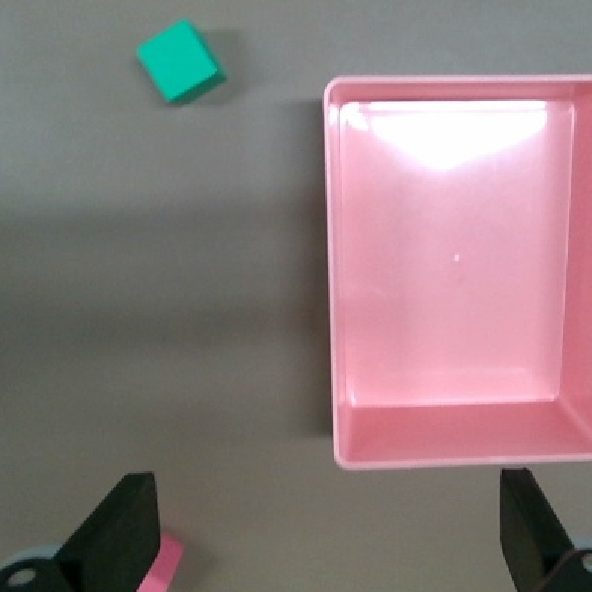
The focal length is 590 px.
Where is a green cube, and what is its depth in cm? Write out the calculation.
Pixel: (175, 61)
Edge pixels: (151, 82), (210, 46)
Span in pixels = √((210 - 151)² + (82 - 46)²) = 69 px
Actual span ≈ 5.7 cm
Depth = focal length · actual span / span in pixels = 590 · 5.7 / 69 = 48.7 cm
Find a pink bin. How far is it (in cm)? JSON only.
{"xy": [473, 271], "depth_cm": 56.8}
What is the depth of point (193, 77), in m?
0.475
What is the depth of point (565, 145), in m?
0.545
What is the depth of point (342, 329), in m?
0.562
